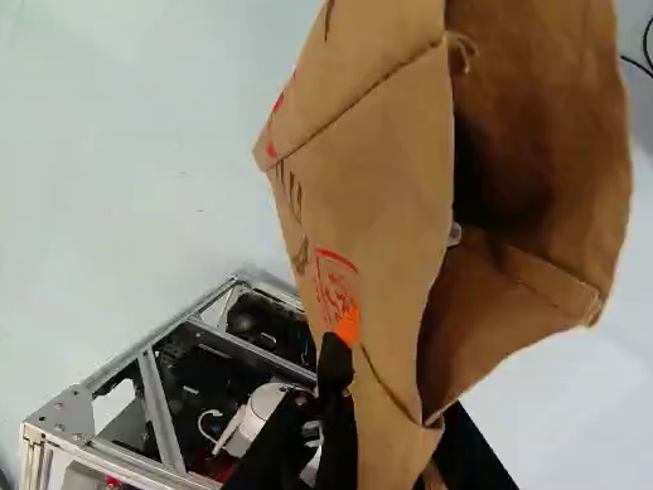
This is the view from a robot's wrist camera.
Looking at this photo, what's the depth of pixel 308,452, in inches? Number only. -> 4.8
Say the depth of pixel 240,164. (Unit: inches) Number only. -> 31.4
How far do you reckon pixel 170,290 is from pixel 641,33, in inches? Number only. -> 51.3
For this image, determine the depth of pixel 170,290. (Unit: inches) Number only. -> 35.9
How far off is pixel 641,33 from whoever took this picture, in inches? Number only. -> 22.9
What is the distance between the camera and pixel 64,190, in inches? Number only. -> 35.1
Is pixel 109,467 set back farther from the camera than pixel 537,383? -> nope
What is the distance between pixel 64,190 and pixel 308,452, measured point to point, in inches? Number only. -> 41.2
